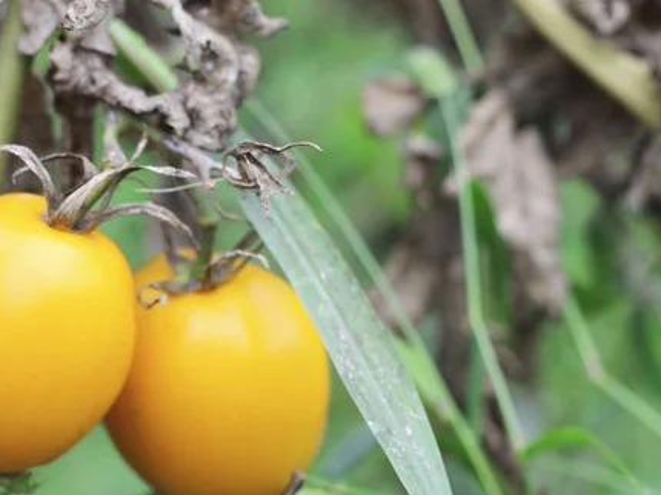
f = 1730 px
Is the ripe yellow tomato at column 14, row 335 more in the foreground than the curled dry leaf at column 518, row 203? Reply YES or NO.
YES
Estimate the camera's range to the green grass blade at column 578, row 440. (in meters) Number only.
0.506
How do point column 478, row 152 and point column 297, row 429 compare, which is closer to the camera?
point column 297, row 429
